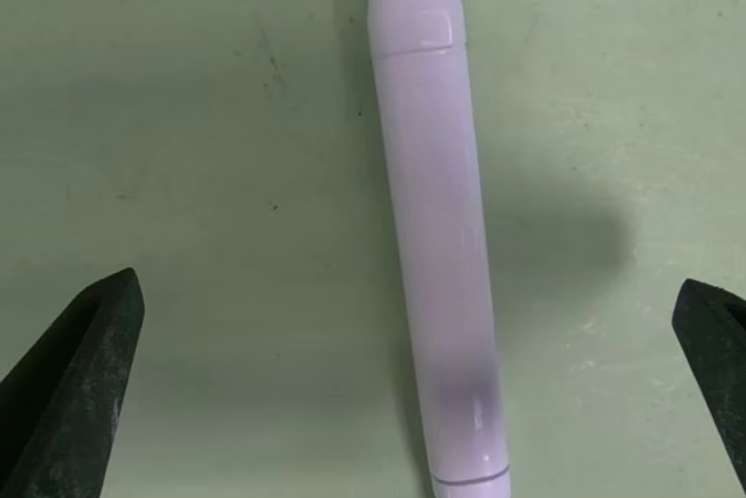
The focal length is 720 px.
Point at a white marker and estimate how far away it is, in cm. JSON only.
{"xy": [413, 0], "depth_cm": 11.3}
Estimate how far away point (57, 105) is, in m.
0.129
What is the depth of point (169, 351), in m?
0.146
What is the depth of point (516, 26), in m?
0.127
